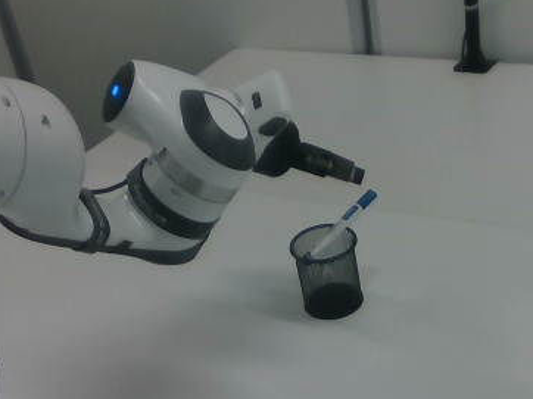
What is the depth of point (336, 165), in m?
1.080
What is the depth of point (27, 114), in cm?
69.2
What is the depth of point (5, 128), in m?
0.674
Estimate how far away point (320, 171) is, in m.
1.121
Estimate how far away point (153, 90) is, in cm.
91.6
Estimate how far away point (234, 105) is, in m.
1.001
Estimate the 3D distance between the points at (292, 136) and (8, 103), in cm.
42.7
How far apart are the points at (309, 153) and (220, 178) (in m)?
0.206
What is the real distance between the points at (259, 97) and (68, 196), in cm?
30.8
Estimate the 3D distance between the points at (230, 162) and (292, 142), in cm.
17.8
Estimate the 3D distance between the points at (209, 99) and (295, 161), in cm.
17.3
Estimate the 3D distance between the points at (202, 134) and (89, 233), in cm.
14.6
